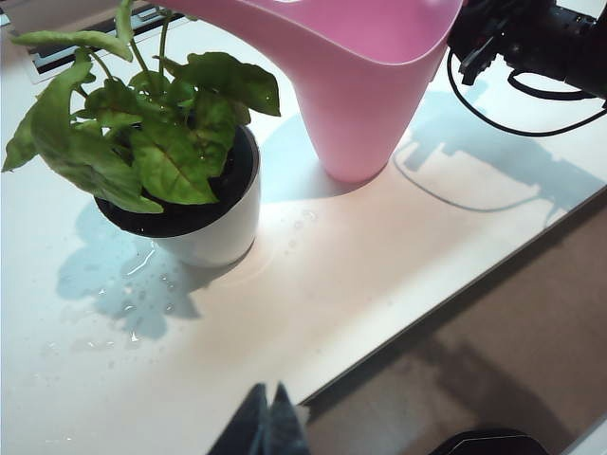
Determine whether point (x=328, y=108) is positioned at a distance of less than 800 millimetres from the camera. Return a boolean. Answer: True
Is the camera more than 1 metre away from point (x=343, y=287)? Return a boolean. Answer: False
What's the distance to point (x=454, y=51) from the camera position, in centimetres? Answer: Close to 42.3 centimetres.
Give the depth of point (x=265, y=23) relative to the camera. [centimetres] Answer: 26.7 centimetres.
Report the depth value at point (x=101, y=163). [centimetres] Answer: 21.3 centimetres from the camera.
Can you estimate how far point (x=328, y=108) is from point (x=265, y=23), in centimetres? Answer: I'd say 10.5 centimetres.
